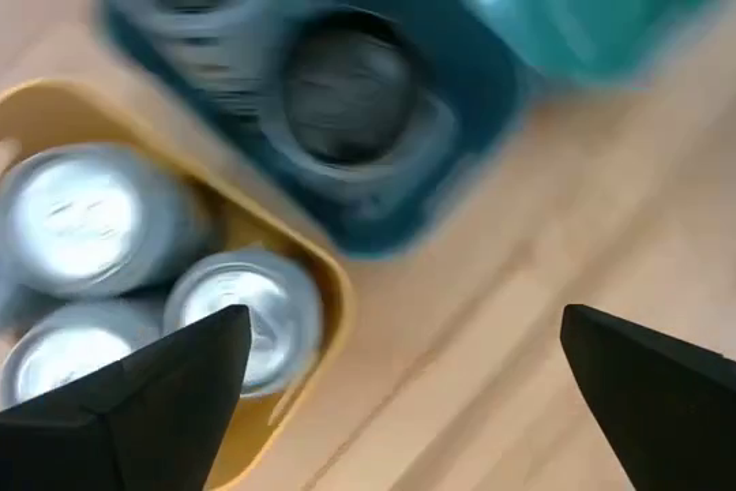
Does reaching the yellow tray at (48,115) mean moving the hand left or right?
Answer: Left
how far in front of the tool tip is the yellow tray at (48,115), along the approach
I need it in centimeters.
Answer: 14.2 centimeters
